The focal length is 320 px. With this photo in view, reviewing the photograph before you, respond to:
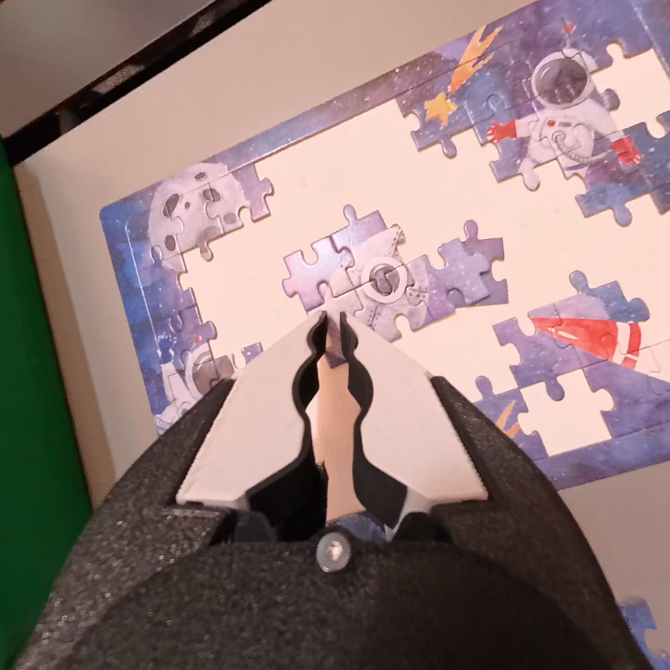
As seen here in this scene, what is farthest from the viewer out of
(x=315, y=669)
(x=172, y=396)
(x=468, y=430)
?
(x=172, y=396)

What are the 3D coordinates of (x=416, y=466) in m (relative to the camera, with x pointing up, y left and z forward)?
(-0.029, -0.018, 0.068)

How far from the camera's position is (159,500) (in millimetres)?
62

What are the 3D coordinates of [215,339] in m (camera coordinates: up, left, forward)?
(-0.003, 0.064, 0.171)

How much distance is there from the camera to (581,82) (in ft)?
0.495

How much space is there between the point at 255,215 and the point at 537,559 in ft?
0.577

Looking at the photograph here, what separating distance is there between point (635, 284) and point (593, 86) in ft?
0.308

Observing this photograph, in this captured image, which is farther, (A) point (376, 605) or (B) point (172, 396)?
(B) point (172, 396)

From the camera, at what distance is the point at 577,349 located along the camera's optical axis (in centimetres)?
13.9

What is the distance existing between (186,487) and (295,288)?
0.379 feet

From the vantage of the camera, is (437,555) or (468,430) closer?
(437,555)

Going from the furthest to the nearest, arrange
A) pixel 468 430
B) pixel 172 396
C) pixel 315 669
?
pixel 172 396 > pixel 468 430 > pixel 315 669

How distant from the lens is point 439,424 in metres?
0.079

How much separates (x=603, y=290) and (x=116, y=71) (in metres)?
0.296

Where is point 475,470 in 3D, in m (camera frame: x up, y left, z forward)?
(-0.030, -0.031, 0.067)

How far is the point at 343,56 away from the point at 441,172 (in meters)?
0.085

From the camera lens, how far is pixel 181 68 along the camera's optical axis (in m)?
0.192

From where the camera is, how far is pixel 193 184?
183 mm

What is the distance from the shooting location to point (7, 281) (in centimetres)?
17.4

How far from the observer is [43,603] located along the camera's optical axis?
0.134 meters

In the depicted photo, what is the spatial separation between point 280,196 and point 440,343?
0.114 m

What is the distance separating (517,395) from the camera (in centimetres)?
14.1
